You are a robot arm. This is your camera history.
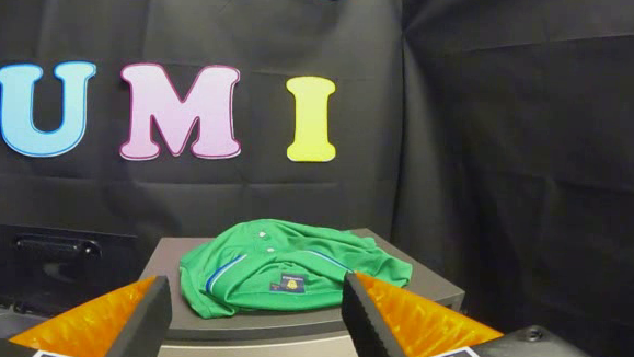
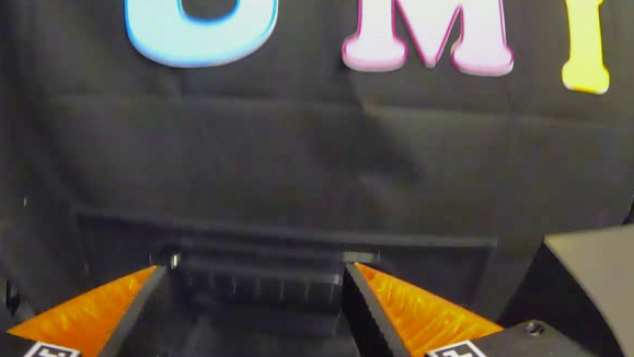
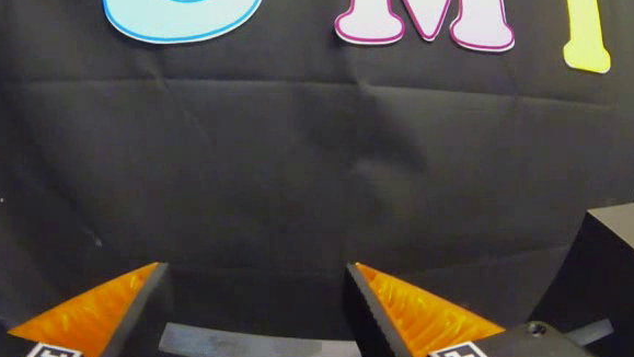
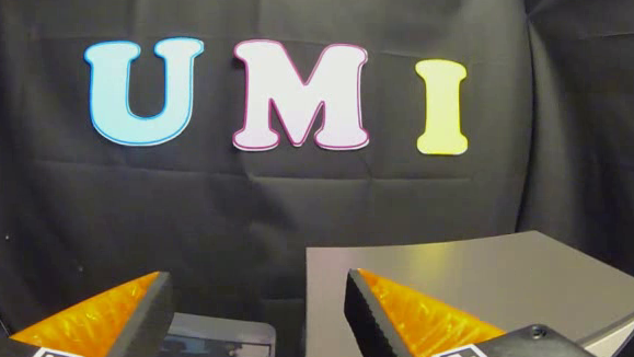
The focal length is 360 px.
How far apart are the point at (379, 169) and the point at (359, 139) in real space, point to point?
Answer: About 10.5 cm apart.
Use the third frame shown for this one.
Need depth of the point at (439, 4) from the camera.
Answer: 52.1 cm or so.
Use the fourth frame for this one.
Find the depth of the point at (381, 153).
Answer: 94.2 cm.
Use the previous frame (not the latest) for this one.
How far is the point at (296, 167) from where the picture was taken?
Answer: 58.8 cm or so.
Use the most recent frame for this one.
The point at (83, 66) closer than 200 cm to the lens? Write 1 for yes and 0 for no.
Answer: 1
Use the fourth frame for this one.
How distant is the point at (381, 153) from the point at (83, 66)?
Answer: Around 85.0 cm.
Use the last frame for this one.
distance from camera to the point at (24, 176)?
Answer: It's 75.9 cm away.
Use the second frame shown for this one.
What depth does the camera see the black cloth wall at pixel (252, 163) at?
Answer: Maybe 62.7 cm.
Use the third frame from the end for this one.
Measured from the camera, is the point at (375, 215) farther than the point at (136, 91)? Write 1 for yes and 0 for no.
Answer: 1
